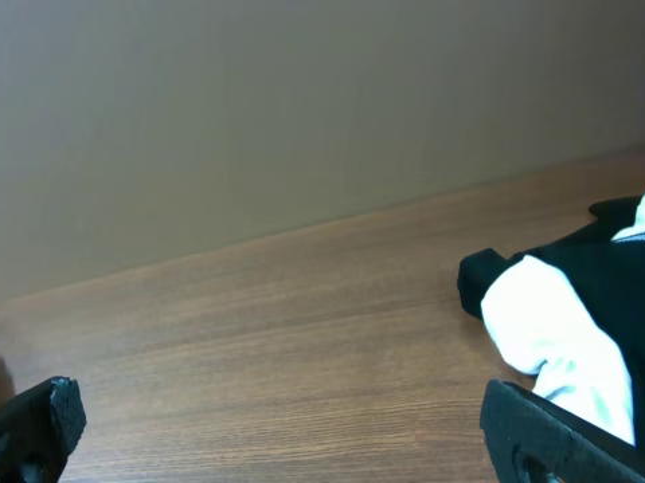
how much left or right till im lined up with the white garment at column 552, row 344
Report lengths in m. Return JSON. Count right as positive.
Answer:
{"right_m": 0.176}
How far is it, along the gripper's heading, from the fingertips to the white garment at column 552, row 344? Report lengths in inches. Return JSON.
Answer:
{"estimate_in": 6.3}
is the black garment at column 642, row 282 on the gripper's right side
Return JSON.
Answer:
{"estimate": true}
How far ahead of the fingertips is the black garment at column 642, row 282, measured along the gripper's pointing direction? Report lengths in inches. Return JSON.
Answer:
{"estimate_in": 8.2}
